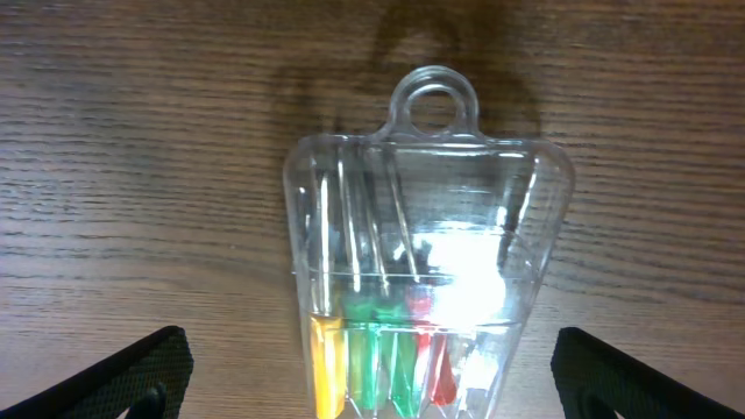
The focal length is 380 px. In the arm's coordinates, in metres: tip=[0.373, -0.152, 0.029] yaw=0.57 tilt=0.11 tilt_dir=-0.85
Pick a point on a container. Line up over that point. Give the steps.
Container: pixel (425, 210)
Where the gripper would land: (367, 272)
Error right in the image ≈ 0.017 m
Error up in the image ≈ 0.020 m
Image right, in the arm's axes = (cos(yaw), sin(yaw)) = (cos(0.57), sin(0.57)) = (0.842, 0.540)
Image up, in the arm's axes = (-sin(yaw), cos(yaw)) = (-0.540, 0.842)
Move = error right × image right + error up × image up = 0.017 × (0.842, 0.540) + 0.020 × (-0.540, 0.842) = (0.004, 0.026) m
Goal = tip + move = (0.373, -0.152) + (0.004, 0.026) = (0.377, -0.126) m
Distance to move = √(0.004² + 0.026²) = 0.026 m
Lined up before the move (within 0.02 m)? 0.026 ≥ 0.02, so no
